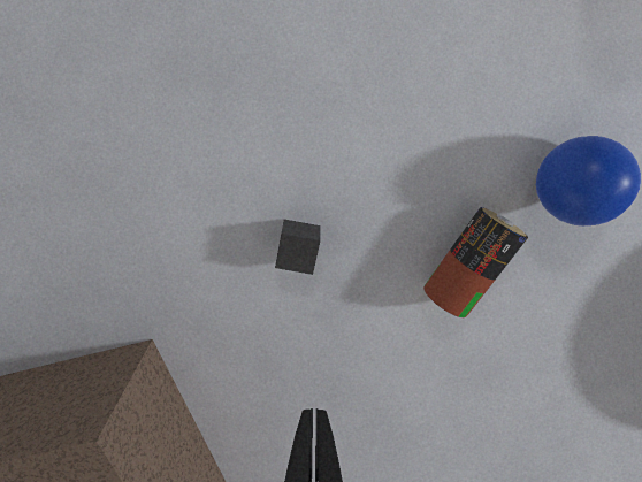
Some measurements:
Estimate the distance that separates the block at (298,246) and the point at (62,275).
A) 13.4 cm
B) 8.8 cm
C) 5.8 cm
A
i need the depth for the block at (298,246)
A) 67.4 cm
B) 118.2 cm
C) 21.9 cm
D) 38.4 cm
C
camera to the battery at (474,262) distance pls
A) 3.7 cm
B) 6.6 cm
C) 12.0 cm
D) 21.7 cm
D
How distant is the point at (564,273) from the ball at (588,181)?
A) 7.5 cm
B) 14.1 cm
A
